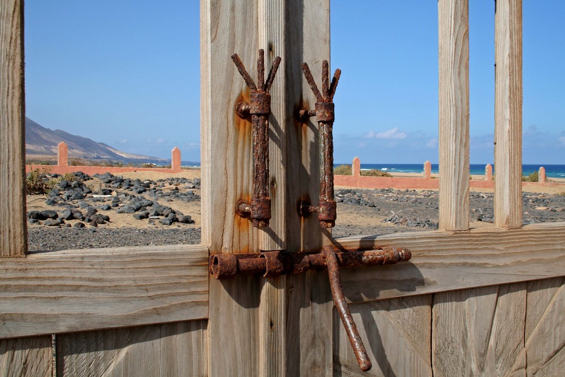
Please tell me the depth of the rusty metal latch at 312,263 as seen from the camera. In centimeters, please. 133.5 centimeters
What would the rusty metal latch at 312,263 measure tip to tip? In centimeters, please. 35.0 centimeters
